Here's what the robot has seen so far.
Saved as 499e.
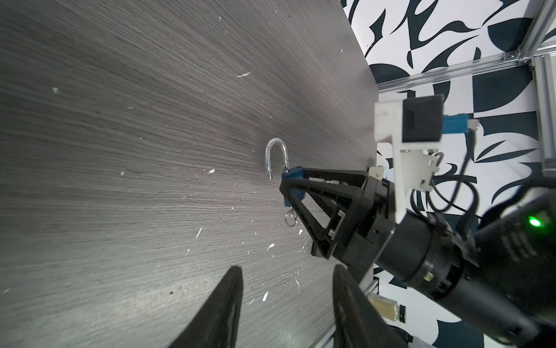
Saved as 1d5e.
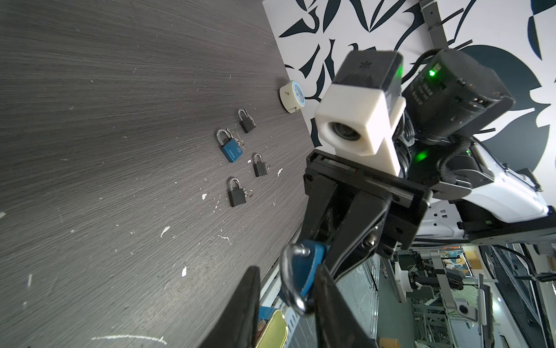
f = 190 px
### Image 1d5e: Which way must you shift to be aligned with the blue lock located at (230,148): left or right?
Left

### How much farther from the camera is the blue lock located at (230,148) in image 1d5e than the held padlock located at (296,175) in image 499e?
17.0 cm

